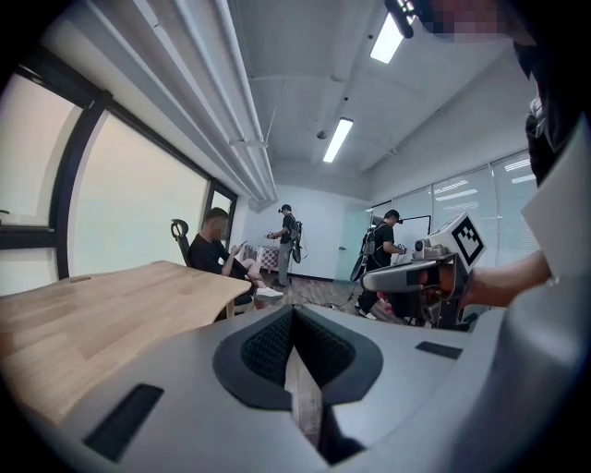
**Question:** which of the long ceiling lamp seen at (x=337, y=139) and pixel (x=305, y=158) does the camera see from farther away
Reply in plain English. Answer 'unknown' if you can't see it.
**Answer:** I think pixel (x=305, y=158).

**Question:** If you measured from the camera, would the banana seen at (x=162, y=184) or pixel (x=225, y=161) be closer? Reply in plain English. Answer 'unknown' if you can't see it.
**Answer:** unknown

